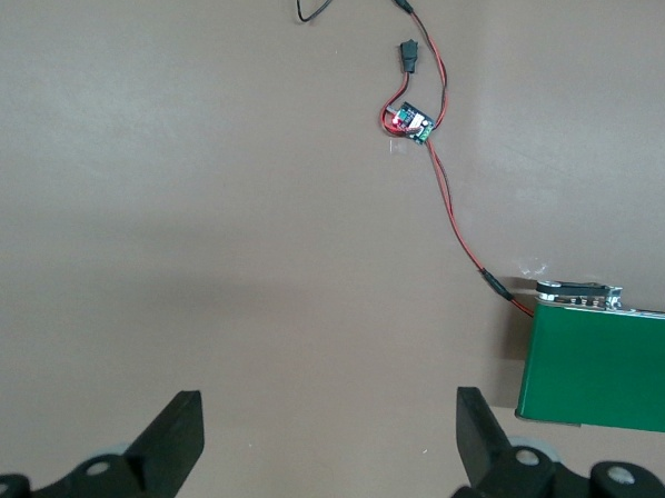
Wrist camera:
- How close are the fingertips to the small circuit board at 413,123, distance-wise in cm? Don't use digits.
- Forty-five centimetres.
